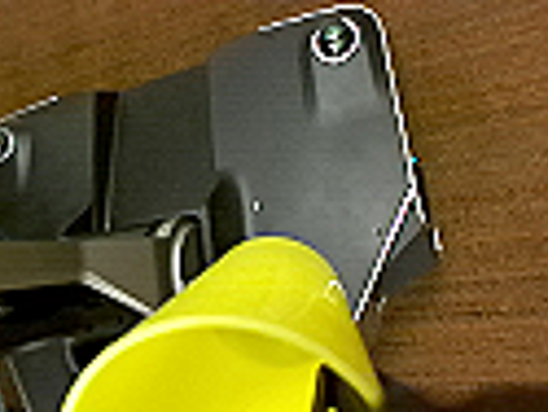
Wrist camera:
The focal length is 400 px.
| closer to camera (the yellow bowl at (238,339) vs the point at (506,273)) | The yellow bowl at (238,339) |
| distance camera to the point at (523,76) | 23.2 in |
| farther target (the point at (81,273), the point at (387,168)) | The point at (387,168) |
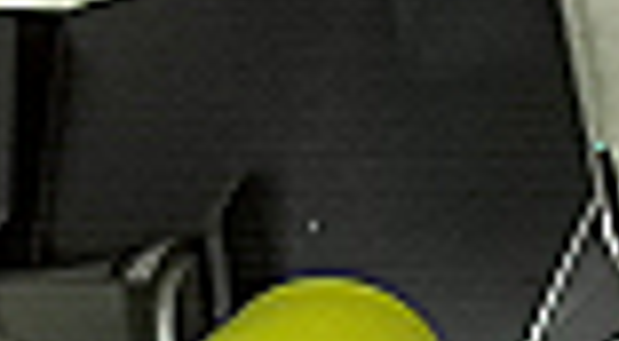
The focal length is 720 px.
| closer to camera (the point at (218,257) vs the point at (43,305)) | The point at (43,305) |
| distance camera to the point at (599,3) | 27.5 in |
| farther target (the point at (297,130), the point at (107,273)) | The point at (297,130) |
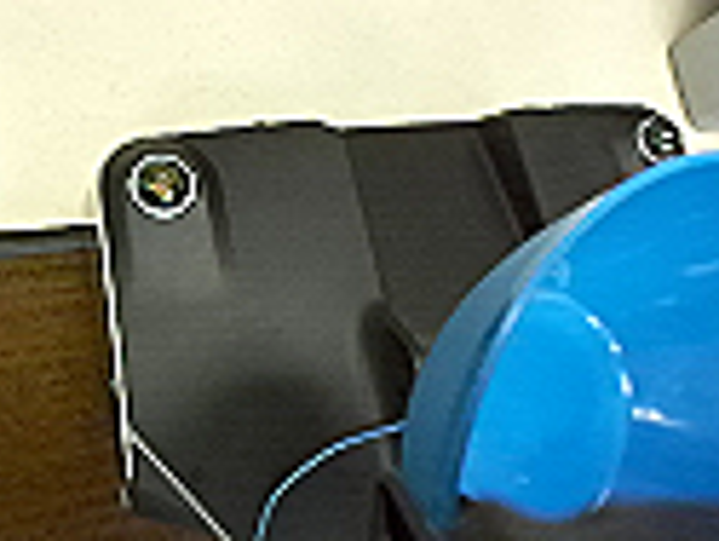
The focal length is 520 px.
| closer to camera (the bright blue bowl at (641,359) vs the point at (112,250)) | The bright blue bowl at (641,359) |
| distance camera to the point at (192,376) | 15.7 in |
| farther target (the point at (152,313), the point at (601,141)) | The point at (601,141) |
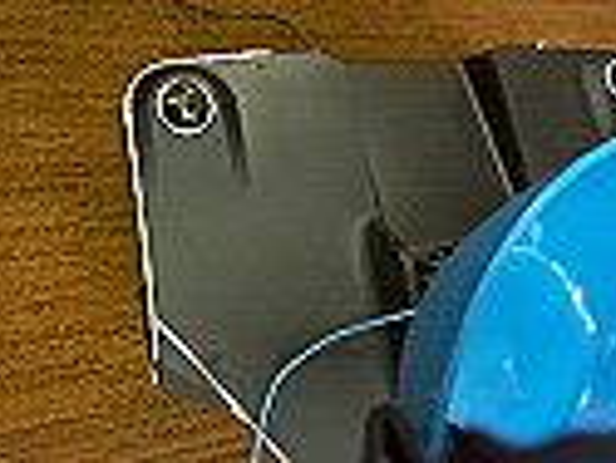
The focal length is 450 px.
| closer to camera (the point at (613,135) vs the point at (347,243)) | The point at (347,243) |
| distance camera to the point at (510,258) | 6.6 in |
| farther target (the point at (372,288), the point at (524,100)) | The point at (524,100) |
